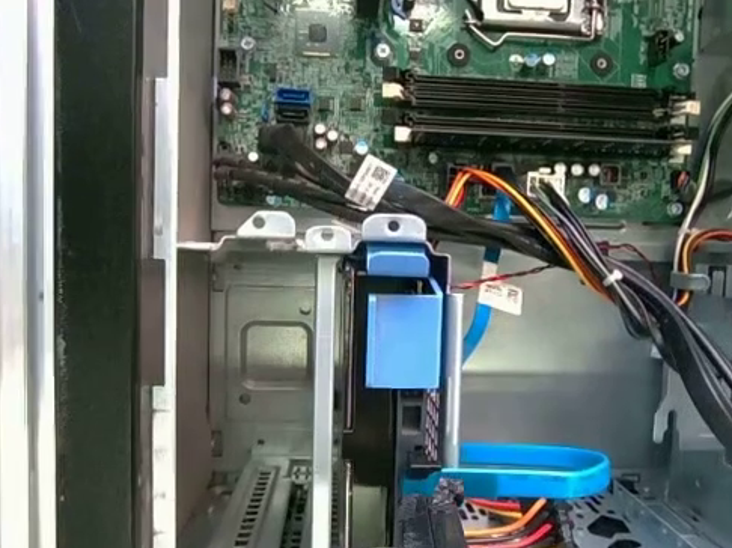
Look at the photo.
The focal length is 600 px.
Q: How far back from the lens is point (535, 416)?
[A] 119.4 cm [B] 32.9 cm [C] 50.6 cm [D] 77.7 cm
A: [B] 32.9 cm
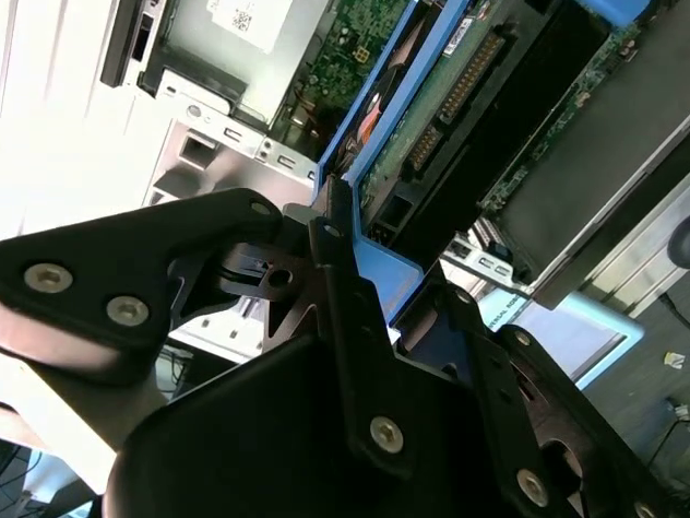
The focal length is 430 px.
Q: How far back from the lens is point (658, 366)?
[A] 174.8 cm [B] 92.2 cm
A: [A] 174.8 cm
